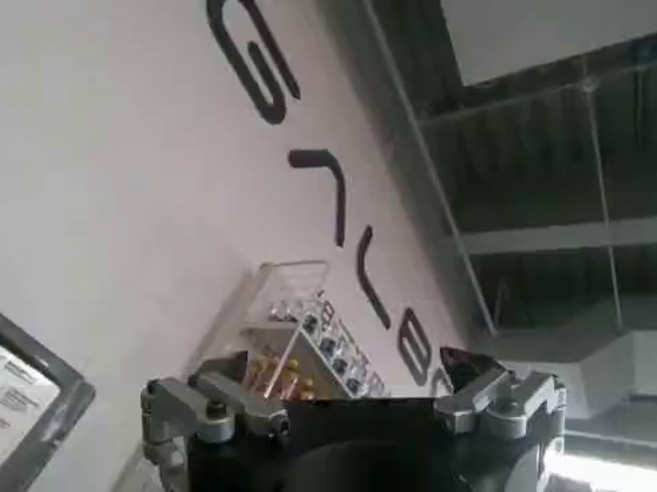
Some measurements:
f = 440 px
Q1. how far away is the spot at (625, 310) from the camera in this shot
Answer in meters. Leave out the unit.
A1. 3.07

Q2. Depth reading at the lettered white wall at (70, 161)? Answer in meters. Leave out the unit.
A2. 1.10

Q3. Would you say the spot at (301, 67) is behind the spot at (352, 115), depth-wise, from the camera's view? True or false?
A3. False.

Q4. How far off is the spot at (566, 218) from whoever took this picture? Answer in meters. Leave out the unit.
A4. 2.69

Q5. Estimate the camera's range to the spot at (339, 135). Answer in meters. Leave out the unit.
A5. 2.14

